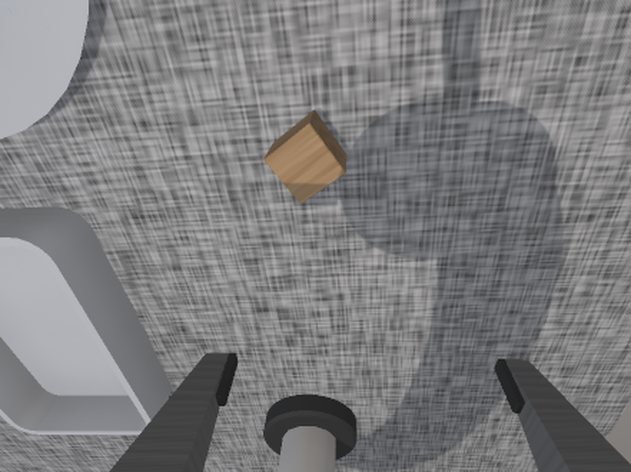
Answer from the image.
Would the hand remain short of the tray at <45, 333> following a 0.3 metres forward move along its axis?
Answer:
No.
how far forward must the claw go to be level with the cube
Tell me briefly.
Answer:
0.106 metres ahead.
How far to go forward till I'm level with the surface at <458, 87>? Tell me briefly.
Answer:
Approx. 0.134 metres.
